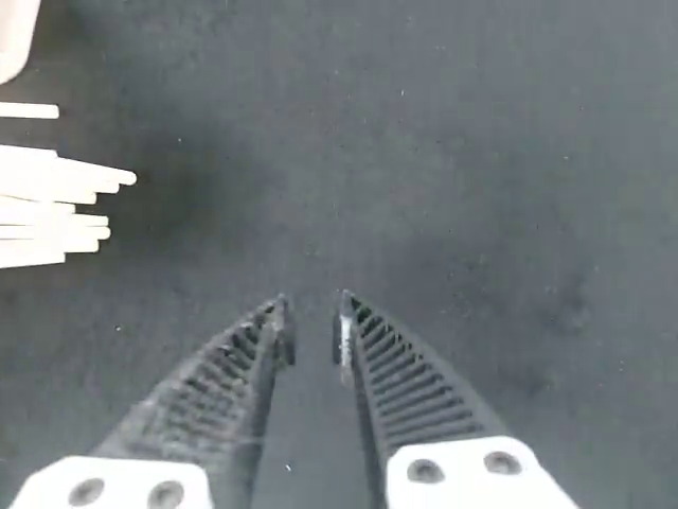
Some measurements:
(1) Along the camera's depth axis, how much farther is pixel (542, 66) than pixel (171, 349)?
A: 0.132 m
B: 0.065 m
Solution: B
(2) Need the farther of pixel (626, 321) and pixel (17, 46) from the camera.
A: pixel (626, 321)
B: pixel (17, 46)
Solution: A
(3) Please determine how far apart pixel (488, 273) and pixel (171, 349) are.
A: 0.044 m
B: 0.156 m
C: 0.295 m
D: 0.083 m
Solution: B
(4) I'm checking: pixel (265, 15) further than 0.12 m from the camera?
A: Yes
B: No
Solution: A
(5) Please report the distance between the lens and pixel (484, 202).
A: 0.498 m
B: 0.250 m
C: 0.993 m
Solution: B
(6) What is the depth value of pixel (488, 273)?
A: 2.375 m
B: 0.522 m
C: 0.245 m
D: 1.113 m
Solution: C
